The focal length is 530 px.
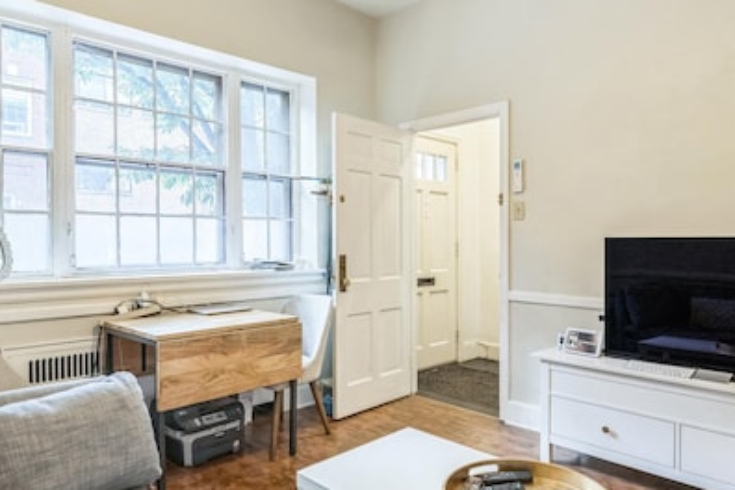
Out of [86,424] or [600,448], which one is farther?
[600,448]

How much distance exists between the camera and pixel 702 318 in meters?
2.45

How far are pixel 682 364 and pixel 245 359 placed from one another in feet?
6.87

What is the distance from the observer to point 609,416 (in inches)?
101

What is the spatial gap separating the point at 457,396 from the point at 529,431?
32.1 inches

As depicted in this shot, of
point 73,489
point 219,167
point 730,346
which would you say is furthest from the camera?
point 219,167

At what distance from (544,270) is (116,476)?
2.56m

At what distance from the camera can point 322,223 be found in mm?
3850

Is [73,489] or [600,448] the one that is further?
[600,448]

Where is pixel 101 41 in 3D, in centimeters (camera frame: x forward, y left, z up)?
(291, 147, 112)

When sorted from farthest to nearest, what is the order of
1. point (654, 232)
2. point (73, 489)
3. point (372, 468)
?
point (654, 232) → point (372, 468) → point (73, 489)

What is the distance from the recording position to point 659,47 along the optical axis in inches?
110

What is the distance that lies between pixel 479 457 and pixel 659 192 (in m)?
1.84

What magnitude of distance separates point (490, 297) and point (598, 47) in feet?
8.92

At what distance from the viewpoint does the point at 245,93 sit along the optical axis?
11.8ft

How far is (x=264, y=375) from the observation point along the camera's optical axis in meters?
2.76

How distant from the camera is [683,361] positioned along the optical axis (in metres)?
2.49

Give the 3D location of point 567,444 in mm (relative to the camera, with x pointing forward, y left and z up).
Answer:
(2709, -1014, -1017)

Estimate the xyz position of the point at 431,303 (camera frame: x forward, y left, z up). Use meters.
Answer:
(4.90, -0.59, -0.54)

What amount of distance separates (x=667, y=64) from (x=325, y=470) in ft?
8.52

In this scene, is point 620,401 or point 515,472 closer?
point 515,472

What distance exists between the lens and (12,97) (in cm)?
265

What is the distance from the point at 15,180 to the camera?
2.65 m
